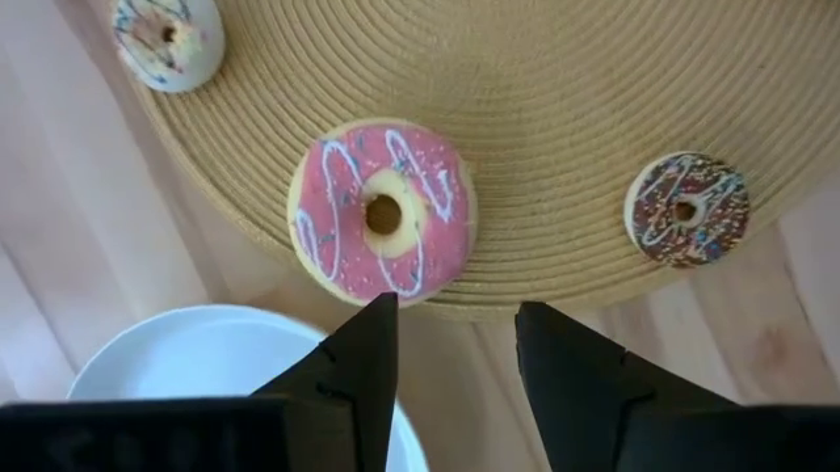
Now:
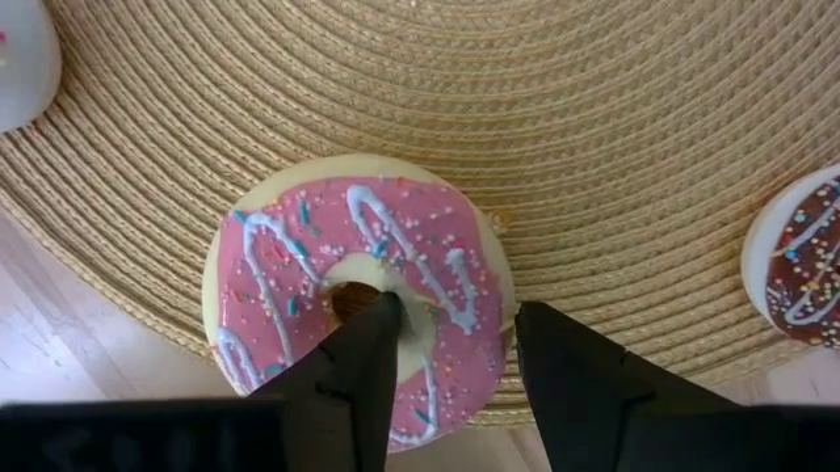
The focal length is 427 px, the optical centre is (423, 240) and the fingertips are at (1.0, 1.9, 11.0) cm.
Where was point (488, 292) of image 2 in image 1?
[460, 199]
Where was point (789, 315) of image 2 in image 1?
[644, 238]
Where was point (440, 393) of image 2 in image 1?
[426, 262]
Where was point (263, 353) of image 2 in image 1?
[322, 226]
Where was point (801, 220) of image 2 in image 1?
[649, 179]
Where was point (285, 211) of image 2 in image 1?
[349, 140]
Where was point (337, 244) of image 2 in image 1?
[376, 160]
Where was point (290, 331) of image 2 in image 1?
[340, 214]
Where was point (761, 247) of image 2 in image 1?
[631, 195]
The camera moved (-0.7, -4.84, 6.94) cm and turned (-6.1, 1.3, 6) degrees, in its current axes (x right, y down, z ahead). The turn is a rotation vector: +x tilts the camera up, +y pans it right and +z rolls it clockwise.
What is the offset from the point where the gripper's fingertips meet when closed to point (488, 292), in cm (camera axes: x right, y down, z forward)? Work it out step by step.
Same point in image 1: (460, 199)
Lens distortion: small
Without the rotation = (460, 199) rotated by (6.1, -1.3, -6) degrees = (444, 149)
Shift in y = 149 - 292 = -143 px
Pixels from centre = 149 - 240 = -91 px
Depth = (focal length * move down - pixels from centre * move ahead) / shift = (427 * (-4.84) - (-91) * 6.94) / (-143) = (-2066.68 - (-631.54)) / (-143) = -1435.14 / (-143) = 10.0 cm
Right of the camera = (x - centre x) * depth / focal length = (488 - 423) * 10.0 / 427 = 1.5 cm
Down from the camera = (y - centre y) * depth / focal length = (292 - 240) * 10.0 / 427 = 1.2 cm
Offset = (right, down, depth) - fingertips = (1.5, 1.2, 10.0) - (1.0, 1.9, 11.0) = (0.5, -0.7, -1.0) cm
Between the fingers? yes
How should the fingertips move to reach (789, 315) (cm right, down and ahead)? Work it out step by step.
Same point in image 1: (644, 238)
Lens distortion: small
Without the rotation = (644, 238) rotated by (6.1, -1.3, -6) degrees = (630, 170)
Shift in x = 630 - 789 = -159 px
Pixels from centre = 630 - 423 = 207 px
Depth = (focal length * move right - pixels from centre * move ahead) / shift = (427 * (-0.7) - 207 * 6.94) / (-159) = (-298.9 - 1436.58) / (-159) = -1735.48 / (-159) = 10.9 cm
Right of the camera ≈ 9.5 cm
Down from the camera ≈ 2.0 cm
Offset = (right, down, depth) - fingertips = (9.5, 2.0, 10.9) - (1.0, 1.9, 11.0) = (8.5, 0.1, -0.1) cm
Between the fingers? no
